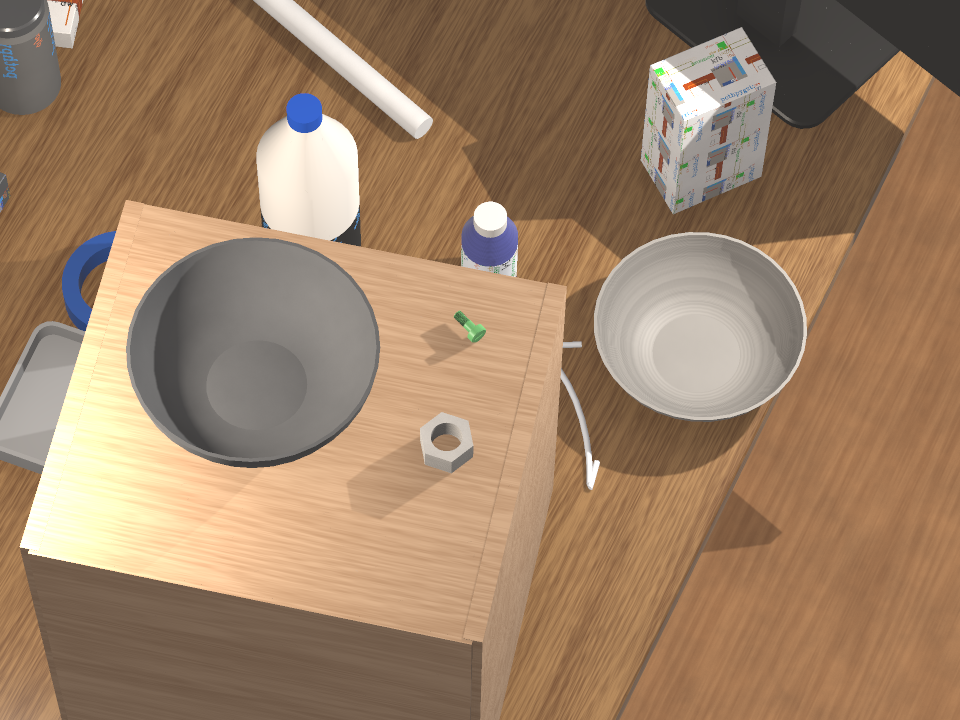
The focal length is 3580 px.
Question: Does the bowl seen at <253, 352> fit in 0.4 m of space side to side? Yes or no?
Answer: Yes

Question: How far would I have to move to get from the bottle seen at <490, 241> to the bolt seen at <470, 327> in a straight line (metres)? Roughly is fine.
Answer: 0.4 m

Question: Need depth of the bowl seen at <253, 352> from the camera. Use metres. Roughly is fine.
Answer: 2.8 m

